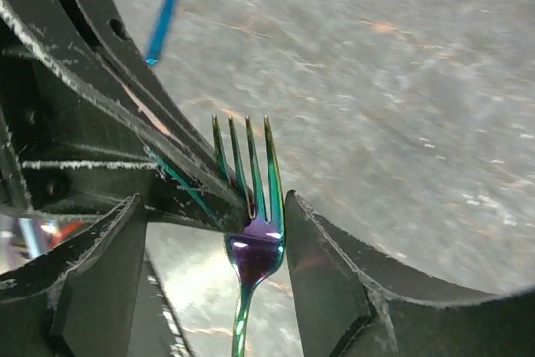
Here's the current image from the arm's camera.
Check the distance from my fingertips to the iridescent fork. Measure in cm. 2.1 cm
